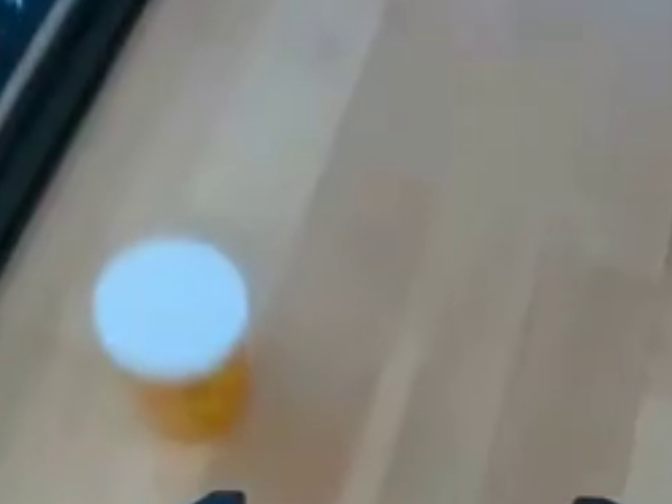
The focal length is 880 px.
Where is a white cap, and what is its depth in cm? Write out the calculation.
Pixel: (169, 291)
Edges: (93, 310), (247, 310)
Size in the image = 247 − 93 = 154 px
True size ≈ 4.4 cm
Distance from the camera = focal length × true size ÷ size in the image = 880 × 4.4 ÷ 154 = 25.1 cm
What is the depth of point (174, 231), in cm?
34.1
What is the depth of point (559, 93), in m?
0.375
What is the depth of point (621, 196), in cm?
35.6
